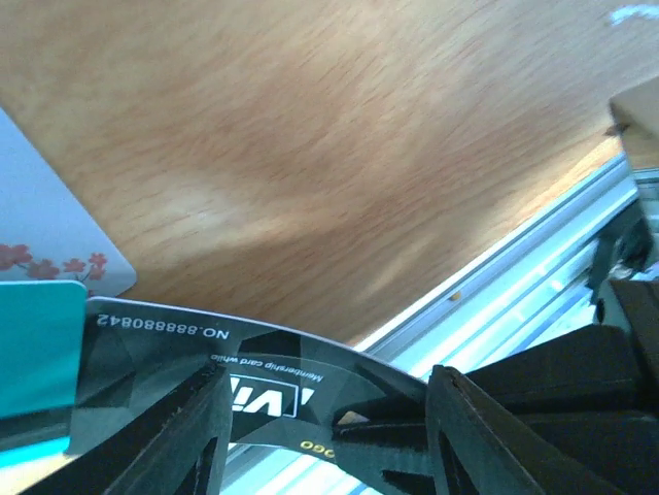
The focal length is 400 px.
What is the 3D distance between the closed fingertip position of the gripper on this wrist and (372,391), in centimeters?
1.9

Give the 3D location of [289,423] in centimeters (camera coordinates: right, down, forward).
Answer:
(-1.0, 5.1, 11.4)

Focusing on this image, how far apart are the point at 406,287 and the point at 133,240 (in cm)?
9.9

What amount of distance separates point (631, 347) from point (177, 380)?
10.7cm

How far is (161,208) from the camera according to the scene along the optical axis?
8.5 centimetres

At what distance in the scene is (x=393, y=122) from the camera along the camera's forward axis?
11.0cm

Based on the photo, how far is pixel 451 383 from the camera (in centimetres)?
8.3

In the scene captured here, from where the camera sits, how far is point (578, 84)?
0.502 feet

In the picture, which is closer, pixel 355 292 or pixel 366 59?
pixel 366 59

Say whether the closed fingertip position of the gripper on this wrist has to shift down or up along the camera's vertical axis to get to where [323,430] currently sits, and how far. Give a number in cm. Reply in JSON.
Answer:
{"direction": "down", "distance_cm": 2.0}

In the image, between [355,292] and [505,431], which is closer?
[505,431]

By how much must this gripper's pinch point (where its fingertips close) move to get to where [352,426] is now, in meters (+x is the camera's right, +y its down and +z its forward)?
(0.007, 0.018, 0.019)

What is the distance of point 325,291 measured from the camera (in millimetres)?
127

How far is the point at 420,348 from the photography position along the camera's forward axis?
0.188 metres

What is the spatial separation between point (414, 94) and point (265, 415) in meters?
0.097

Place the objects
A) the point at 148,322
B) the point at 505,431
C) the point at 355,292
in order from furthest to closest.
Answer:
1. the point at 355,292
2. the point at 148,322
3. the point at 505,431

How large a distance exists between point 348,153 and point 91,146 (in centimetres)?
6.0

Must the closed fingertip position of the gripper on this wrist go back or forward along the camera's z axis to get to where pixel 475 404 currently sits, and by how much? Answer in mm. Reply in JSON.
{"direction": "back", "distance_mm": 23}

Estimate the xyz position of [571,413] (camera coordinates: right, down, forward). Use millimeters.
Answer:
(59, 40, 95)

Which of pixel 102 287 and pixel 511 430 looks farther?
pixel 102 287

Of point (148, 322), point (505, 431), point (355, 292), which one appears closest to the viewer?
point (505, 431)

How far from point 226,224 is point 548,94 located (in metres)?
0.126

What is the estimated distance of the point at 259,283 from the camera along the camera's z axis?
4.35 inches

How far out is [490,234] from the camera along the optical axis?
0.554 feet

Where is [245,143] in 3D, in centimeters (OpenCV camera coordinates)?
(-1.8, -2.2, 8.9)

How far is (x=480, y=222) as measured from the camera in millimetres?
160

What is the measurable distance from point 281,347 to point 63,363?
47 millimetres
